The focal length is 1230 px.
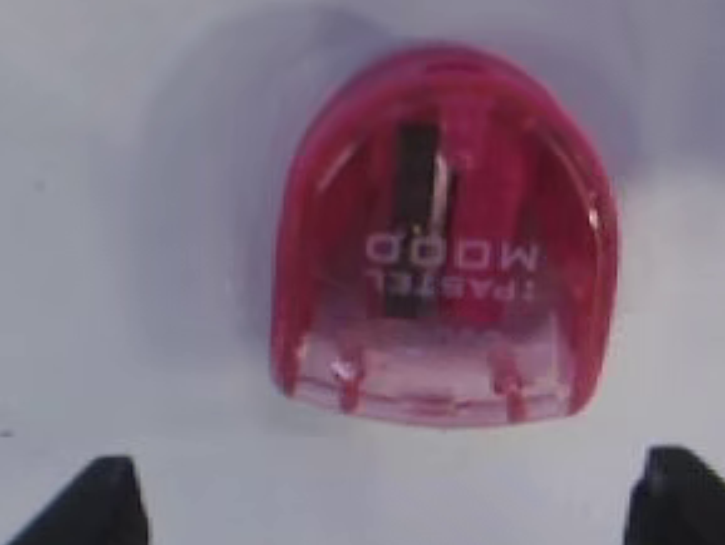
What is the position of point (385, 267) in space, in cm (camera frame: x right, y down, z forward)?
(0.2, -0.1, 12.5)

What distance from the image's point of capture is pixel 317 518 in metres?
0.154

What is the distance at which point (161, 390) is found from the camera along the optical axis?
0.483 ft

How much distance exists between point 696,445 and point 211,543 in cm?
6.1

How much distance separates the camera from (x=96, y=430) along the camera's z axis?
0.149 m

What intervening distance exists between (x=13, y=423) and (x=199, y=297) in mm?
27

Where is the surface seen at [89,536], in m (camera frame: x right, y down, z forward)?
(-0.022, 0.021, 0.099)

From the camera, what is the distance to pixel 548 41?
134 mm

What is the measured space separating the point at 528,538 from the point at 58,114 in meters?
0.077

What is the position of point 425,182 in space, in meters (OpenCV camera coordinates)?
(0.006, -0.009, 0.122)

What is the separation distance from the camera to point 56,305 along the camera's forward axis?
144mm

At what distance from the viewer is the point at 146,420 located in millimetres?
149

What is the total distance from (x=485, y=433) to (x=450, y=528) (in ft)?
0.045

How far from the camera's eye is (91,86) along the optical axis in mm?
135

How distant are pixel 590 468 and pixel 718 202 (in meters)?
0.036

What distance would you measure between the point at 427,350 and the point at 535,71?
0.033 metres

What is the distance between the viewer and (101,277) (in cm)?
14.2

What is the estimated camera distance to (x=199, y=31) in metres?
0.133

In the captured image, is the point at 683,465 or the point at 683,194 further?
the point at 683,194
